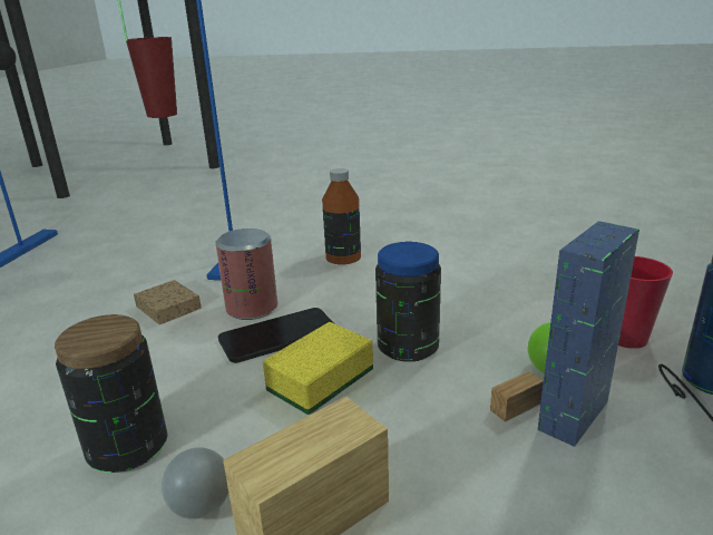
**Question:** What is the depth value of the ball located at (195, 483)?
**Answer:** Estimated at 45.8 cm.

**Question:** I'd like the distance from the camera to the phone located at (270, 334).
**Answer:** 73.4 cm, roughly.

**Question:** Camera distance of the bottle located at (341, 220)?
**Answer:** 90.9 cm, roughly.

**Question:** What is the distance between the camera and point (164, 476)?
**Answer:** Point (164, 476) sits about 47.0 cm away.

**Question:** At what distance from the camera does point (350, 210) appear?
**Answer:** 90.7 cm from the camera.

**Question:** At what distance from the camera does point (539, 186) appear?
**Answer:** It's 128.4 cm away.

